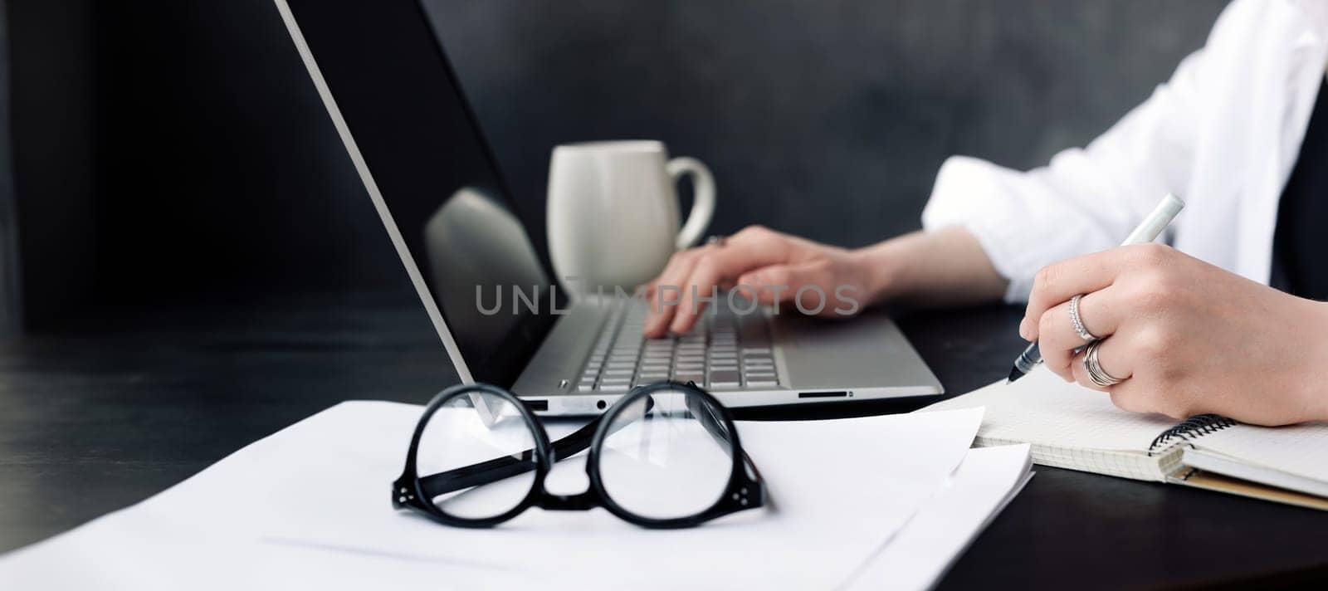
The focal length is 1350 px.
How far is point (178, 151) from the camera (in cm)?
119.1
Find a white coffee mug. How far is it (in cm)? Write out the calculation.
Position in the image: (621, 212)
Endpoints: (549, 250), (705, 168)
Apparent span = √((705 − 549)² + (250 − 168)²) = 176 px
Real span ≈ 13.0 cm
Depth = focal length × real span ÷ apparent span = 1350 × 13.0 ÷ 176 = 99.7 cm
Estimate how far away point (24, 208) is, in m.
1.04
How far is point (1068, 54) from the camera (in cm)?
130.0
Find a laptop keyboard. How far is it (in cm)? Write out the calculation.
Position in the image: (685, 355)
Endpoints: (590, 355), (770, 349)
Apparent span = √((770 − 590)² + (355 − 349)²) = 180 px
Real span ≈ 9.9 cm
Depth = focal length × real span ÷ apparent span = 1350 × 9.9 ÷ 180 = 74.2 cm
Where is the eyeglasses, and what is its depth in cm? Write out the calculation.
Position in the image: (623, 458)
Endpoints: (408, 458), (754, 464)
Apparent span = √((754 − 408)² + (464 − 458)²) = 346 px
Real span ≈ 13.2 cm
Depth = focal length × real span ÷ apparent span = 1350 × 13.2 ÷ 346 = 51.5 cm
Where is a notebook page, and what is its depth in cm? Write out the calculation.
Position in the image: (1066, 427)
Endpoints: (926, 408), (1157, 461)
Apparent span = √((1157 − 926)² + (461 − 408)²) = 237 px
Real span ≈ 10.1 cm
Depth = focal length × real span ÷ apparent span = 1350 × 10.1 ÷ 237 = 57.5 cm
